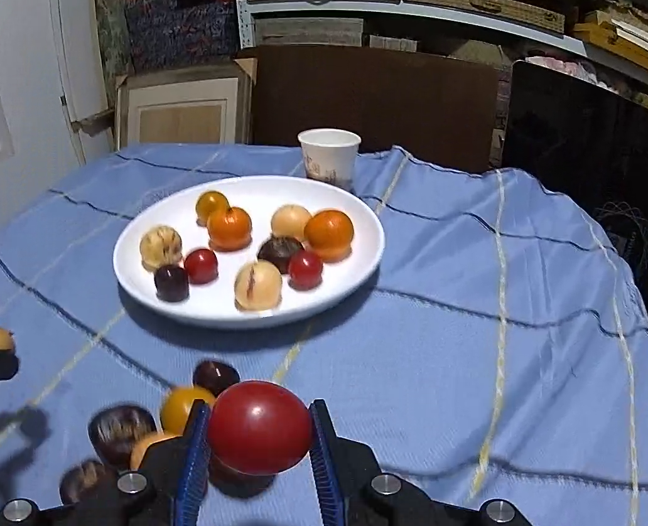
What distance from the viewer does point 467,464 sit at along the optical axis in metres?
0.193

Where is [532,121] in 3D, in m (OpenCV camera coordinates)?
(0.656, -0.449, 1.017)

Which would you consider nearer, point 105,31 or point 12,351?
point 12,351

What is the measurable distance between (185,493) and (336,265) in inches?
12.03

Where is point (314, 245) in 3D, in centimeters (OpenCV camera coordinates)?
(-0.8, -1.6, 35.9)

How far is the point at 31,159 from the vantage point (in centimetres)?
114.8

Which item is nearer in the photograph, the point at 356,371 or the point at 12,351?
the point at 12,351

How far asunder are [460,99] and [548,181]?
14.88 inches

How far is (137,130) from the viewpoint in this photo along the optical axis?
143.0cm

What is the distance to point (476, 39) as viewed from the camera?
1.092 m

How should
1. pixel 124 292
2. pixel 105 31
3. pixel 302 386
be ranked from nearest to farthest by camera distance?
pixel 302 386, pixel 124 292, pixel 105 31

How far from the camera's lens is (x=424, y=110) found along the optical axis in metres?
1.183

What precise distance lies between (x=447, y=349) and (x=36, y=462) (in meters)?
0.321

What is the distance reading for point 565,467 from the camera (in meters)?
0.198

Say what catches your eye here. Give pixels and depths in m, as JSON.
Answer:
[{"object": "white plate", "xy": [359, 279], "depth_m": 0.302}, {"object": "red tomato", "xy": [260, 427], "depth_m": 0.100}]

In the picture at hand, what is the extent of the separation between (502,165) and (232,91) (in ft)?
3.131

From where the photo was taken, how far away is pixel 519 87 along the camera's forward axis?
98.1 cm

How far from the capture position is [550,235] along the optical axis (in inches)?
17.38
